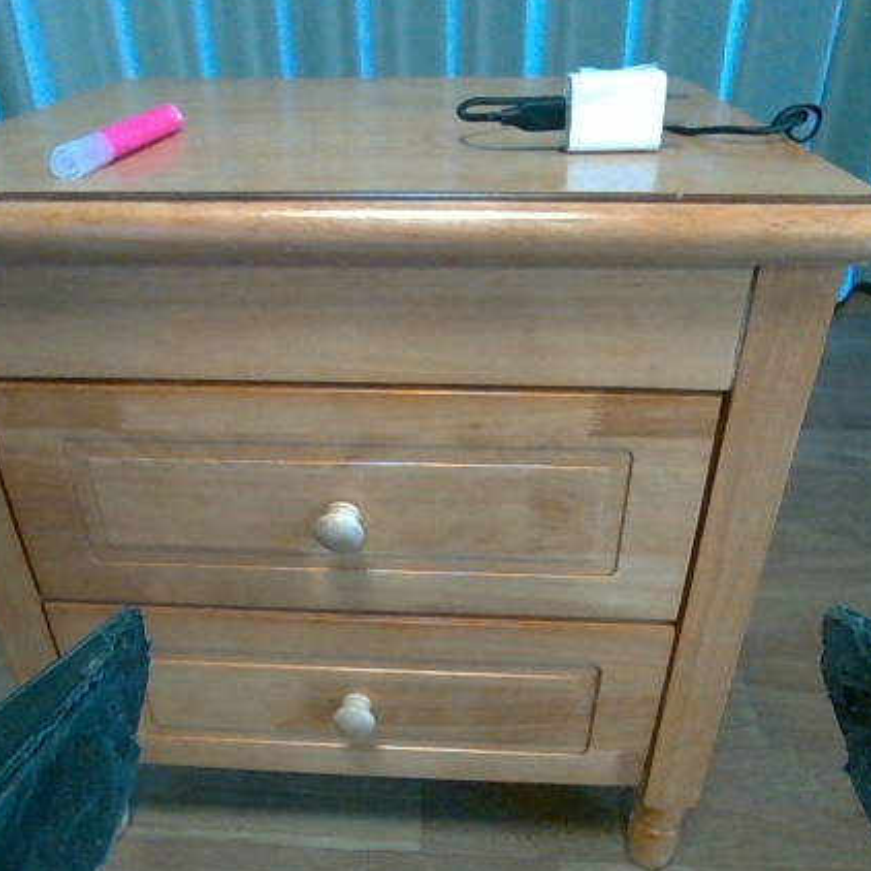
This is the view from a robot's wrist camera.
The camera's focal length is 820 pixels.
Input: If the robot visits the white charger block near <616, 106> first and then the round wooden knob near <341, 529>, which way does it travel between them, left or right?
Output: left
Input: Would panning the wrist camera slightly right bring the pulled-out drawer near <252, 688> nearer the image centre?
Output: no
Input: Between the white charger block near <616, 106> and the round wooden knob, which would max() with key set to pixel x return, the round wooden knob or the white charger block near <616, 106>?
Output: the white charger block
